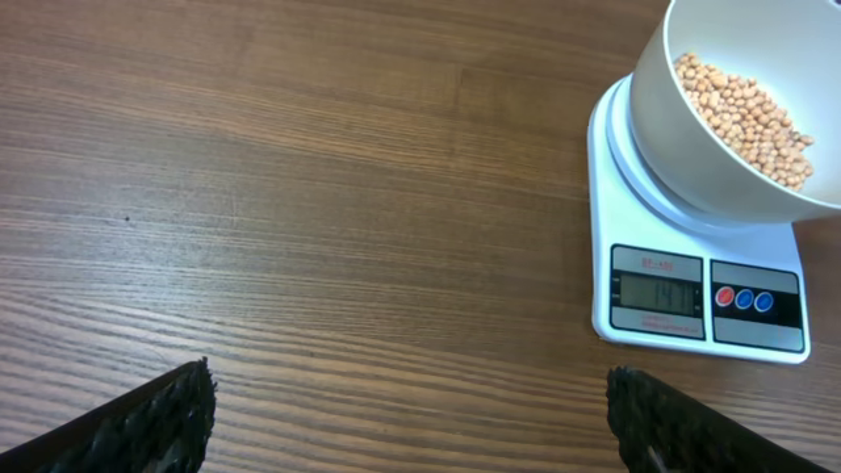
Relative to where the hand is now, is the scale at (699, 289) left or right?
Right
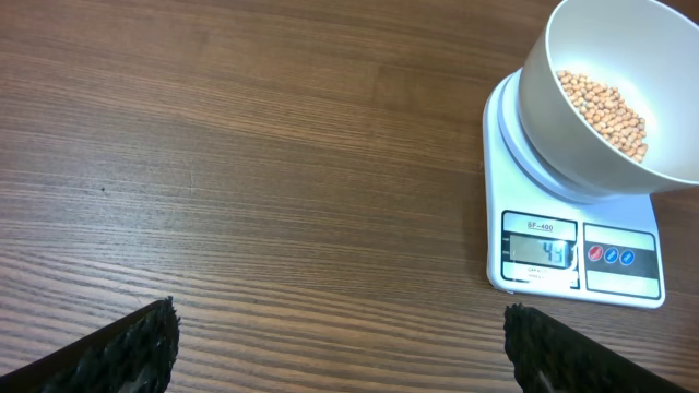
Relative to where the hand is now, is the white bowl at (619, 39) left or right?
Right
